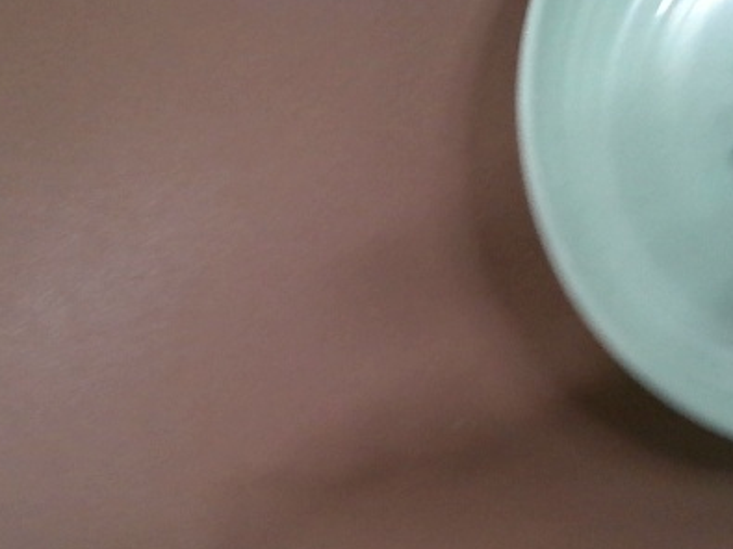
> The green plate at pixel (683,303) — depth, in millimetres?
209 millimetres
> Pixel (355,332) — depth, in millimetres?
220 millimetres
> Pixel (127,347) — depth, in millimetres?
223 millimetres
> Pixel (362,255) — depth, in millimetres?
218 millimetres
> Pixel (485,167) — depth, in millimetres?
216 millimetres
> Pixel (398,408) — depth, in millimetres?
220 millimetres
